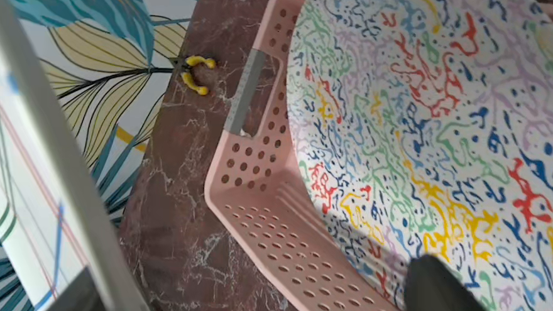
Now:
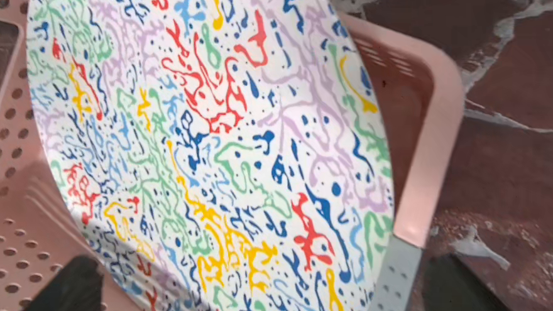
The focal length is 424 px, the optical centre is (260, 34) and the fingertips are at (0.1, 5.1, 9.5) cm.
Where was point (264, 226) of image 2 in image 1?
[484, 195]
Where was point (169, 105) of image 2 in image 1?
[397, 101]
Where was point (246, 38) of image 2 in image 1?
[459, 35]
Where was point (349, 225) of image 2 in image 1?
out of view
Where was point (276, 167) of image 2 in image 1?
[492, 138]
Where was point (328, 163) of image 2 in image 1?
[539, 126]
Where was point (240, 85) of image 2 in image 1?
[456, 73]
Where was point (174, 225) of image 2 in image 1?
[401, 207]
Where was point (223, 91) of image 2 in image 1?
[442, 81]
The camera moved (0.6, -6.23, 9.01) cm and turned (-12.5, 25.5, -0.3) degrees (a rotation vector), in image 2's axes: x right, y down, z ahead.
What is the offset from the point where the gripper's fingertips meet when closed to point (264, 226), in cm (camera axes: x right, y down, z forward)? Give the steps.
In image 1: (484, 195)
Lens distortion: small
Without the rotation = (484, 195) rotated by (12.5, -25.5, 0.3) degrees = (271, 83)
Shift in y = 83 - 226 = -143 px
Pixels from centre = 83 - 34 = 49 px
Depth = (focal length × move down - pixels from centre × move ahead) / shift = (424 × (-6.23) - 49 × 9.01) / (-143) = (-2641.52 - 441.49) / (-143) = -3083.01 / (-143) = 21.6 cm
Right of the camera ≈ 0.2 cm
Down from the camera ≈ 9.1 cm
Offset = (right, down, depth) - fingertips = (0.2, 9.1, 21.6) - (0.1, 5.1, 9.5) = (0.1, 4.0, 12.1) cm
Would the fingertips close on that exact spot? no
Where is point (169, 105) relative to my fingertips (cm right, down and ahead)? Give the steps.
In image 1: (397, 101)
Lens distortion: small
Without the rotation = (397, 101) rotated by (12.5, -25.5, 0.3) degrees = (202, 6)
Shift in y = 6 - 105 = -99 px
Pixels from centre = 6 - 34 = -28 px
Depth = (focal length × move down - pixels from centre × move ahead) / shift = (424 × (-6.23) - (-28) × 9.01) / (-99) = (-2641.52 - (-252.28)) / (-99) = -2389.24 / (-99) = 24.1 cm
Right of the camera ≈ -5.2 cm
Down from the camera ≈ 3.8 cm
Offset = (right, down, depth) - fingertips = (-5.2, 3.8, 24.1) - (0.1, 5.1, 9.5) = (-5.3, -1.3, 14.6) cm
Would the fingertips close on that exact spot? no
